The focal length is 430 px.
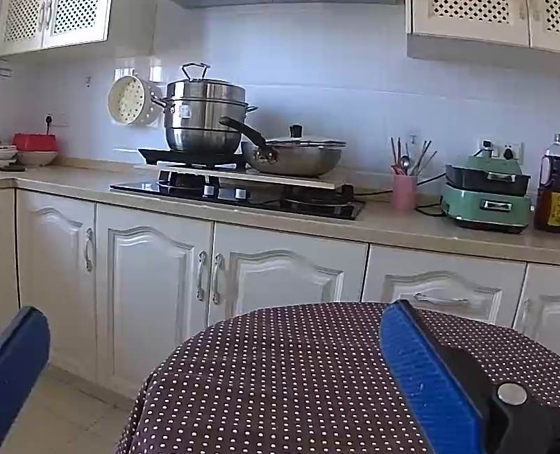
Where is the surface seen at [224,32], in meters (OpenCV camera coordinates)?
(-0.214, -0.802, 1.634)

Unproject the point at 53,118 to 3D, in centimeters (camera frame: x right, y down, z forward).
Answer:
(-116.5, -55.7, 194.7)

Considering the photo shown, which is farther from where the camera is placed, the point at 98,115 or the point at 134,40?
the point at 98,115

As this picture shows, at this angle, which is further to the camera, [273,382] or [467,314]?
[467,314]

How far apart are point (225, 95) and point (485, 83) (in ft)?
3.104

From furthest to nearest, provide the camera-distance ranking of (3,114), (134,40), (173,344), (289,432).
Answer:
(3,114)
(134,40)
(173,344)
(289,432)

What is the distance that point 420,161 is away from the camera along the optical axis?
4.607 ft

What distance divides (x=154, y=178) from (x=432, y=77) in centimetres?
111.4

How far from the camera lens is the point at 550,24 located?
100.4cm

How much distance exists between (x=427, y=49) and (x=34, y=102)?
1.912 metres

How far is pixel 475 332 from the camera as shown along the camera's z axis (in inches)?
24.82

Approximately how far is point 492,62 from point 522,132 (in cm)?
28.0

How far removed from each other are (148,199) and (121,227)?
134mm

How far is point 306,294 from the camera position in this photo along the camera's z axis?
42.89 inches

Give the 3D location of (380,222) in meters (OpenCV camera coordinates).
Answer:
(0.265, -0.008, 1.107)

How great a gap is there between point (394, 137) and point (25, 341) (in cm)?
153.1

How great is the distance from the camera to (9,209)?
1.332m

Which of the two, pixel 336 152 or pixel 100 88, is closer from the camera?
pixel 336 152

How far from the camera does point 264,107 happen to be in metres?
1.629

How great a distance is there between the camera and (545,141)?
1.342 m

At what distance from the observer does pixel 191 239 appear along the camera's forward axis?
1.159 m

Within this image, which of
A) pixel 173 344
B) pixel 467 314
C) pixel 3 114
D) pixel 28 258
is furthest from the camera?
pixel 3 114

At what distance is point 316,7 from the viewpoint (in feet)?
4.958
